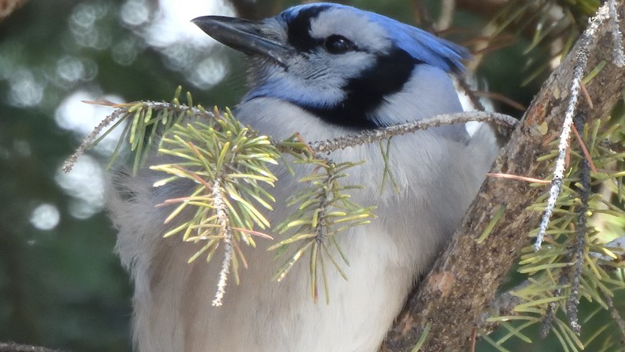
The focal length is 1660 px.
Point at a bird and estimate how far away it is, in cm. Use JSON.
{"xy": [286, 313], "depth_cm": 56.4}
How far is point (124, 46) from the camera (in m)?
0.834
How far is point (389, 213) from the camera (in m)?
0.555
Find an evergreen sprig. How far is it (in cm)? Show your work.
Pixel: (239, 187)
Edge pixels: (108, 116), (344, 255)
Size in pixels = sqrt((344 - 108)^2 + (255 - 116)^2) = 274 px
Actual size ≈ 7.5 cm
Depth = focal length * actual size / size in pixels = 1660 * 7.5 / 274 = 45.4 cm
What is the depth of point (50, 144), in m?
0.793
